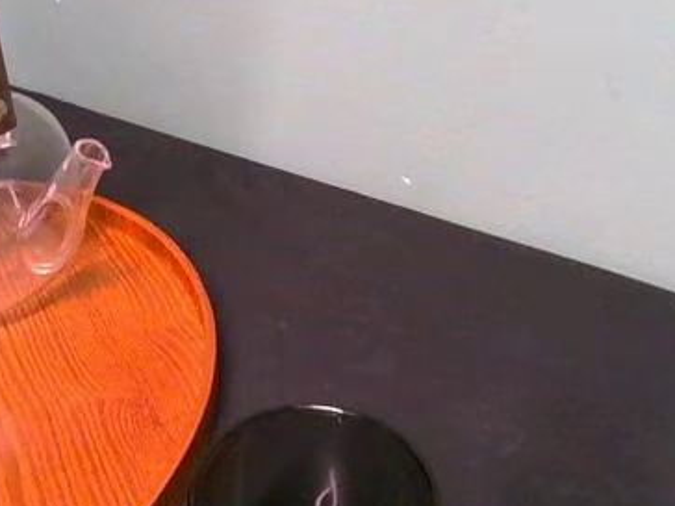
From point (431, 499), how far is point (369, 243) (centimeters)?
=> 23.6 centimeters
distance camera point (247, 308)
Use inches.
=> 14.1 inches
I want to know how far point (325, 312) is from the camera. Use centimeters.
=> 36.0 centimeters
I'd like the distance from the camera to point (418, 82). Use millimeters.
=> 426 millimeters
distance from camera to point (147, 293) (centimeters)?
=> 35.7 centimeters
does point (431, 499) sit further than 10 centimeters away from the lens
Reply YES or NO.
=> YES
